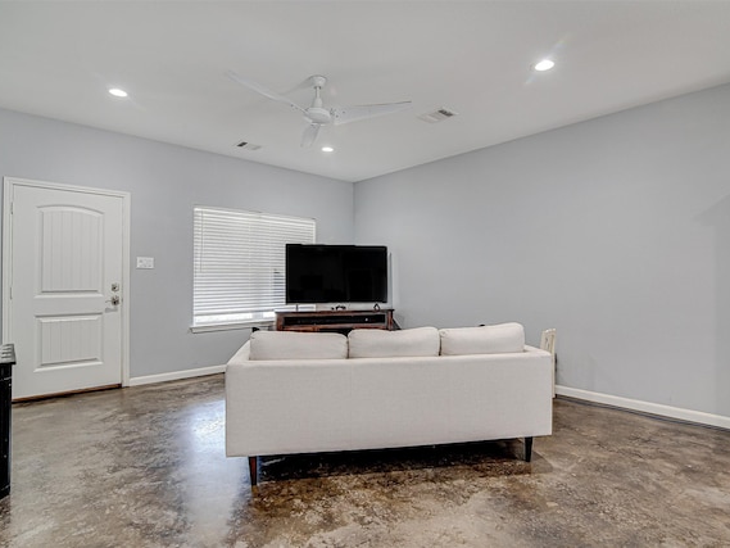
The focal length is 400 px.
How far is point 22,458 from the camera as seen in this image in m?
2.57

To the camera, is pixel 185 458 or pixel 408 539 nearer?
pixel 408 539

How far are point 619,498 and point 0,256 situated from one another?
488 centimetres

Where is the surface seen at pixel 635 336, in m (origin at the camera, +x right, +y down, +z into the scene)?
(2.31, 0.54, 3.41)

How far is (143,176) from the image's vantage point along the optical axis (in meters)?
4.32

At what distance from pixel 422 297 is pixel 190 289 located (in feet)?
9.21

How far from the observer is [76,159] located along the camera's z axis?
12.9 feet

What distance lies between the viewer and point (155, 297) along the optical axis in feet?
14.4

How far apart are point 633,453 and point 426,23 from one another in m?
2.96

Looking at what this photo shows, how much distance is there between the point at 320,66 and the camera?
9.13ft

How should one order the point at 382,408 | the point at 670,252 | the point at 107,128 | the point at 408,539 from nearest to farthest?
the point at 408,539 < the point at 382,408 < the point at 670,252 < the point at 107,128

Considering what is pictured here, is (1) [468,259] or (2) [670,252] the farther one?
(1) [468,259]

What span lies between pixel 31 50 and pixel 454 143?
3616mm

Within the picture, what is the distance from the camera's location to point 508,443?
2765 millimetres

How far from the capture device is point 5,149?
3584 millimetres

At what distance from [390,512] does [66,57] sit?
344 centimetres

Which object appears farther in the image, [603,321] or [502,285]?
[502,285]

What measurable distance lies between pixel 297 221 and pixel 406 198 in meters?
1.54

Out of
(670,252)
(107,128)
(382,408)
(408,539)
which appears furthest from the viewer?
(107,128)

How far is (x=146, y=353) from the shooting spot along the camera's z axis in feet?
14.2

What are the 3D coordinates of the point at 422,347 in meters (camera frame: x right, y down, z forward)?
(0.35, 0.44, 2.41)

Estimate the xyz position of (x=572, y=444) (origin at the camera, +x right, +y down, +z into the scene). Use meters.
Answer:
(1.42, 1.17, 2.74)

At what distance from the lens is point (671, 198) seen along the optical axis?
3234 mm
